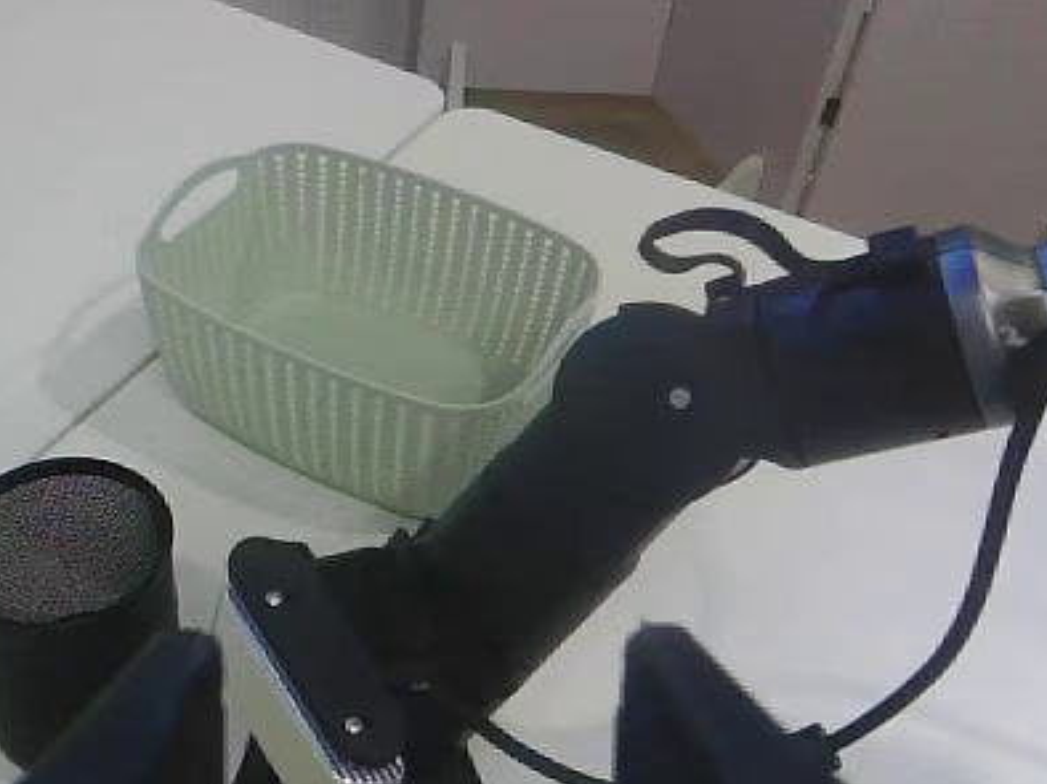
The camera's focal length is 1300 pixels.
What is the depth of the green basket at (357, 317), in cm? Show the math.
Physical span ≈ 17.2 cm
Edge pixels: (286, 466), (413, 174)
Apparent span = sqrt((413 - 286)^2 + (466 - 174)^2) = 318 px
Depth = focal length * physical span / apparent span = 1300 * 17.2 / 318 = 70.3 cm
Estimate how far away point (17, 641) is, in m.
0.464
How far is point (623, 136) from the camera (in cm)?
208.4
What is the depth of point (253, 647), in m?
0.392
